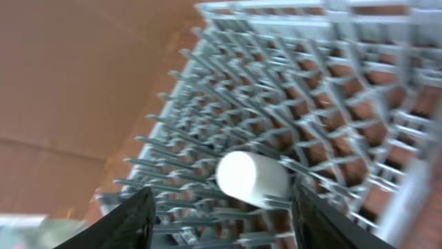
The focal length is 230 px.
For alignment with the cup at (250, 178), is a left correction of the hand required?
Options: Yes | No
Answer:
No
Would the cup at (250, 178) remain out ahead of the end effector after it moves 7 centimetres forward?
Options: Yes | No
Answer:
Yes
